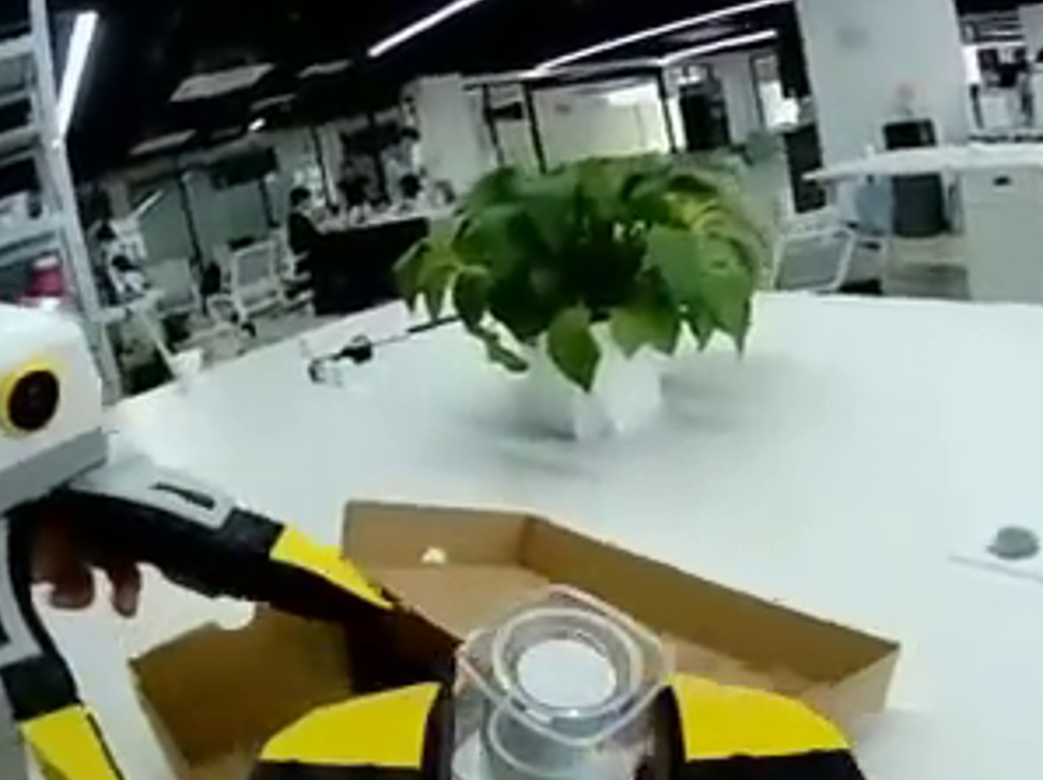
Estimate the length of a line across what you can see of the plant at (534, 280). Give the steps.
Actual size ≈ 39.1 cm
Edges: (405, 295), (767, 255)
Apparent size = √((767 − 405)² + (295 − 255)²) = 364 px
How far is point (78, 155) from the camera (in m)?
5.335
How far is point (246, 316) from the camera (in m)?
5.223
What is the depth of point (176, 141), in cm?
559.6
